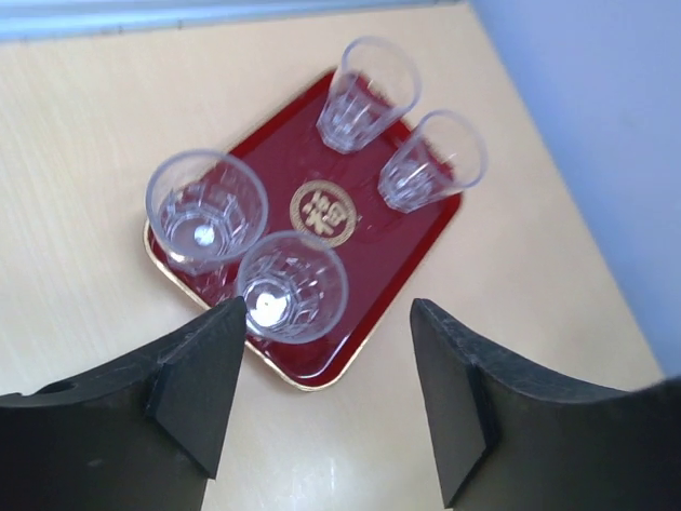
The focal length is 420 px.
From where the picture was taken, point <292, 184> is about 331 millimeters away.
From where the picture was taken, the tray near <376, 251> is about 345 millimeters away.
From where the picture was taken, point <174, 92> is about 312 millimeters away.
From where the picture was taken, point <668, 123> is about 397 millimeters away.
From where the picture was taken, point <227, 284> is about 287 millimeters away.
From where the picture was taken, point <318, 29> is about 385 millimeters away.
